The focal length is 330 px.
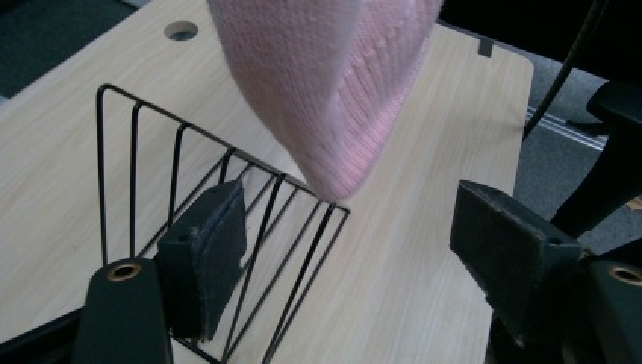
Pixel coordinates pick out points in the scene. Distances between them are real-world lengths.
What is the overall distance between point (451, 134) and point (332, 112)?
0.385 m

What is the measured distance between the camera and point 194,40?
48.5 cm

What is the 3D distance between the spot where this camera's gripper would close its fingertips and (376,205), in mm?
268

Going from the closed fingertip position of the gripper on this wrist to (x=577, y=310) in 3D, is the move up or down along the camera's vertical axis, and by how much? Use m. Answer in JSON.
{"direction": "down", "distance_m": 0.017}

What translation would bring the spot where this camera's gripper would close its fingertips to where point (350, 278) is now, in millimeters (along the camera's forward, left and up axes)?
(218, -20, -89)

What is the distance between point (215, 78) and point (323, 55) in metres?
0.406

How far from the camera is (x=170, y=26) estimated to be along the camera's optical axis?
501 mm

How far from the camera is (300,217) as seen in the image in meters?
0.359

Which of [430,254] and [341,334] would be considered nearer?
[341,334]

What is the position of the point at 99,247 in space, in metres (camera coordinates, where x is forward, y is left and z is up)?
(0.322, 0.219, -0.065)

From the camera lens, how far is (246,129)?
41.2 cm

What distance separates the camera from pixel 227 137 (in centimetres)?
40.4

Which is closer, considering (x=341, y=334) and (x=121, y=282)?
(x=121, y=282)

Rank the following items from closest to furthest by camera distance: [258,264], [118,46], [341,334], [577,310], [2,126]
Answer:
1. [577,310]
2. [341,334]
3. [258,264]
4. [2,126]
5. [118,46]

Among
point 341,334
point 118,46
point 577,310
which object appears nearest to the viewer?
point 577,310

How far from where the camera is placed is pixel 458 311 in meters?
0.325

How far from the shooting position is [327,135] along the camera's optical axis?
10.5 centimetres

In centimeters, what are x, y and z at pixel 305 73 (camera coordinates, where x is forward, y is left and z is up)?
(9.1, 0.5, 3.0)

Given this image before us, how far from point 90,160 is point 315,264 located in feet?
0.922

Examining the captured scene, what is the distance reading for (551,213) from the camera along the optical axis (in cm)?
121.3

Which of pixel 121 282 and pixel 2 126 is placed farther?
pixel 2 126

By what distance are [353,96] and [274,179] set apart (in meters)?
0.286

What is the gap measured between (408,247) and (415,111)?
7.92 inches

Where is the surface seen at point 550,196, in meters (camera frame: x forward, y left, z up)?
(1.248, -0.877, -0.054)

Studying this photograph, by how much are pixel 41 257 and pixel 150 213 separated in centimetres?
10.2

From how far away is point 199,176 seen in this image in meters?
0.372

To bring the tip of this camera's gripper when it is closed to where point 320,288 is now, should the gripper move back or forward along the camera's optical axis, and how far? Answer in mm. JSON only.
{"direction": "forward", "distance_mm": 210}
